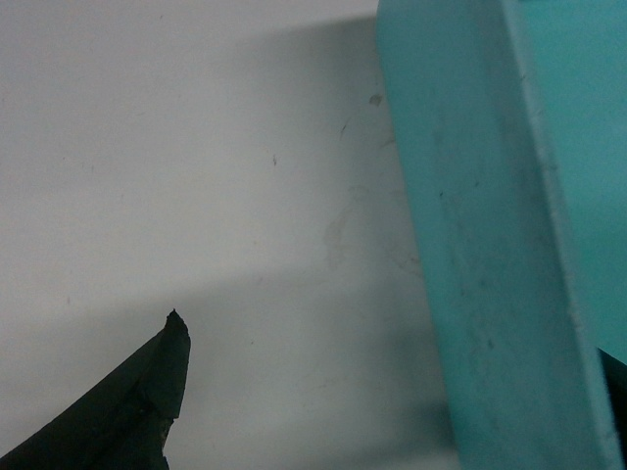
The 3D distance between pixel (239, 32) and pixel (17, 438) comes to 179 millimetres.
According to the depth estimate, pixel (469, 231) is 99 millimetres from the camera.
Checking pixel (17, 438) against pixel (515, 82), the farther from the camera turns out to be pixel (17, 438).
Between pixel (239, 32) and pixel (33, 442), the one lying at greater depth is pixel (239, 32).
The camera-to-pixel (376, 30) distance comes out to 166 millimetres.
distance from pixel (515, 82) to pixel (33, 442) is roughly 99 millimetres
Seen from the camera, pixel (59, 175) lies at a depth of 158 millimetres.
